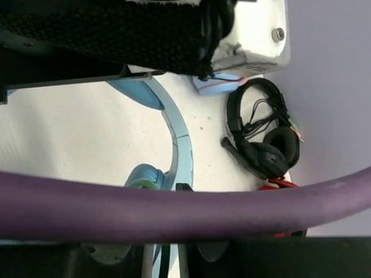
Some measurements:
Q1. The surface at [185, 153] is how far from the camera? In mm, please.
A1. about 217 mm

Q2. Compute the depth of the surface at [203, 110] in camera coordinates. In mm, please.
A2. about 581 mm

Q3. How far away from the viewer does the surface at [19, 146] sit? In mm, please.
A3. about 388 mm

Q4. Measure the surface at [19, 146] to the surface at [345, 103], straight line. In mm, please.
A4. about 539 mm

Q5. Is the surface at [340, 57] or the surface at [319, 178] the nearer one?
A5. the surface at [340, 57]

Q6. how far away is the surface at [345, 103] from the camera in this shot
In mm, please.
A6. about 587 mm

